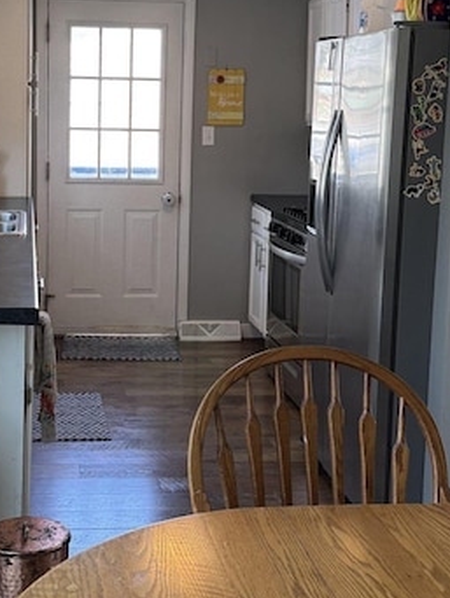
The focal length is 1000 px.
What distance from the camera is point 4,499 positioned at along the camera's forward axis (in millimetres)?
2856

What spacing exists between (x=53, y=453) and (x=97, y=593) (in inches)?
109

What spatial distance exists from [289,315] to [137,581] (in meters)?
3.78

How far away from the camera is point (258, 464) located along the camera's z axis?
189 centimetres

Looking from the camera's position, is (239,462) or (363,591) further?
(239,462)

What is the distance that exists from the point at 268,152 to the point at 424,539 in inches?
180

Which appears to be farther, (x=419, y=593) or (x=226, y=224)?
(x=226, y=224)

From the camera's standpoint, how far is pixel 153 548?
1.47 m

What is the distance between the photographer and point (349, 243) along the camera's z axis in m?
3.61

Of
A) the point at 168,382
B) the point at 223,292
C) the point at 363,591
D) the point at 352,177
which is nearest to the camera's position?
the point at 363,591

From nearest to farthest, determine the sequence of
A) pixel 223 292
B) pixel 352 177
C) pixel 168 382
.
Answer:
pixel 352 177
pixel 168 382
pixel 223 292

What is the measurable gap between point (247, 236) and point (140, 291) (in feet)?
2.37

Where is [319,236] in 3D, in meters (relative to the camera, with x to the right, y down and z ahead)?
(0.36, -0.24, 3.89)

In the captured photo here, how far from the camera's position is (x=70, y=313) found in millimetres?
5928

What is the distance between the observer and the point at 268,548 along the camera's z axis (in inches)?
58.8

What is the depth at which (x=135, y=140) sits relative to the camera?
230 inches

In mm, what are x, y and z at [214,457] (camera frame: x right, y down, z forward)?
(-47, 623, 4015)

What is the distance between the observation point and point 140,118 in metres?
5.83

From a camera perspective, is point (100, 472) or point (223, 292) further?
point (223, 292)

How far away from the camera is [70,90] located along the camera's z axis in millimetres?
5733

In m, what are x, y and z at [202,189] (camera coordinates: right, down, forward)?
(-0.14, -0.66, 5.94)

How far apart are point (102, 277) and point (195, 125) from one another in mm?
1064

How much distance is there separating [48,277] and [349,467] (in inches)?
107
